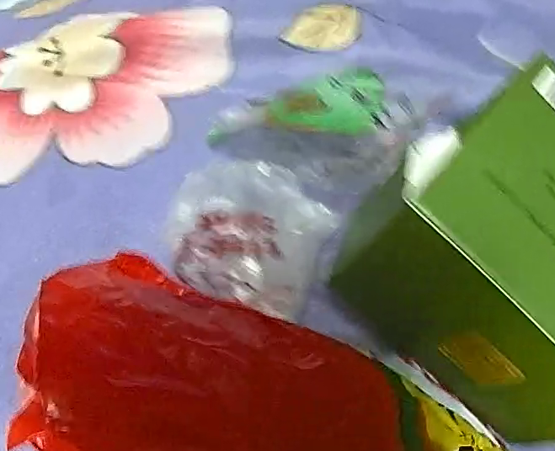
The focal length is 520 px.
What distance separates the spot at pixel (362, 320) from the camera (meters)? 0.168 m
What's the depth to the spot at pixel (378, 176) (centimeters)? 19.8 cm
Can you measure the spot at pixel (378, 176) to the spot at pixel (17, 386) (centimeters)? 15.2 cm
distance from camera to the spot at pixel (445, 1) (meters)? 0.367 m
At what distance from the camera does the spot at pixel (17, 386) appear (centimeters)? 15.5 cm
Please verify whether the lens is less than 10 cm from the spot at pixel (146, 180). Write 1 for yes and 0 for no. 0
